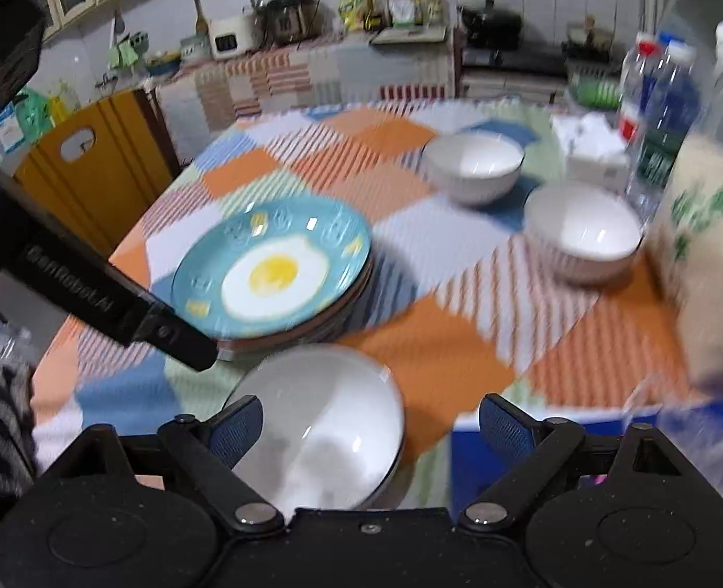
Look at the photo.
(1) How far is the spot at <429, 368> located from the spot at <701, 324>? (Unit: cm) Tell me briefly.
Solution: Best guess: 23.1 centimeters.
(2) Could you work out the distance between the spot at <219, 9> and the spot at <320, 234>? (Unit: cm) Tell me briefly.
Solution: About 192.0 centimeters.
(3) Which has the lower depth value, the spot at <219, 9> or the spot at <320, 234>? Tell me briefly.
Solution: I'd say the spot at <320, 234>.
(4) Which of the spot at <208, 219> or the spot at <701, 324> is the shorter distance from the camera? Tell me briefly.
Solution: The spot at <701, 324> is the nearer one.
